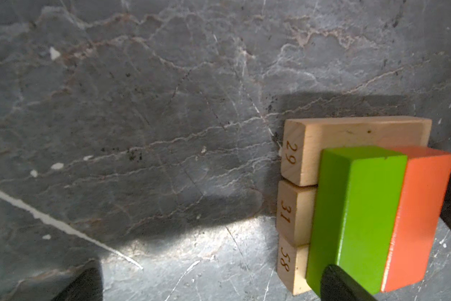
**Question:** If the picture were flipped upside down, would the tan wooden block near (293, 221) be above the orange bar?
**Answer:** yes

**Question:** To stack the orange bar on top of the tan wooden block near (293, 221), which way across the picture must the orange bar be moved, left or right?
**Answer:** left

**Question:** If you trim the photo inward from its right edge, which gets cut off first, the orange bar or the tan wooden block near (293, 221)?
**Answer:** the orange bar

**Question:** A scan reads the image's pixels row by row starting from the top. Which does it reach first, the tan wooden block near (293, 221) or the orange bar?
**Answer:** the orange bar

